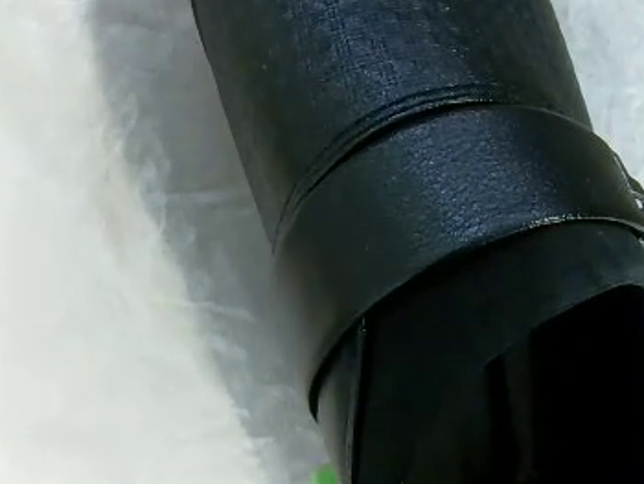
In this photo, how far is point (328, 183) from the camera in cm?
10.7

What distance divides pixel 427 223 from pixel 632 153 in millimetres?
150

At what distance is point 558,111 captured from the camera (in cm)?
10.9

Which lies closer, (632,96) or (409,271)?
(409,271)

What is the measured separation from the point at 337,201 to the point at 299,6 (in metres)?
0.037

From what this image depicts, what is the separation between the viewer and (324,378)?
0.103m

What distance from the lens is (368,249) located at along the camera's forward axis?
9.9cm

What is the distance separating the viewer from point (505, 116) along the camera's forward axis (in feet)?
0.335

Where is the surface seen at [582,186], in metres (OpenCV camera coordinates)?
(0.040, -0.009, 0.097)

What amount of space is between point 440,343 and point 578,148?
0.040 metres

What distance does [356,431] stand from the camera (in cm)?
9.8

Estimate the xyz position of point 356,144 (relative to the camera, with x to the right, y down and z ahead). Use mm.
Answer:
(5, -16, 106)

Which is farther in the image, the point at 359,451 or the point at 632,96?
the point at 632,96

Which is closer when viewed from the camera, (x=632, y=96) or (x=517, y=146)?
(x=517, y=146)

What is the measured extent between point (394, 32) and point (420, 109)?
0.051 ft

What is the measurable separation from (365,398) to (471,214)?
31mm

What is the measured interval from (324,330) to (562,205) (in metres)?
0.041

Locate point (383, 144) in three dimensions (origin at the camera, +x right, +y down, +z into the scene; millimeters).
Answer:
(10, -15, 103)

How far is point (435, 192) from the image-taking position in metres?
0.097

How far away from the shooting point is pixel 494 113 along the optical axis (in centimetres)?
10.2

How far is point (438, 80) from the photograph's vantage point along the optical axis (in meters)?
0.105
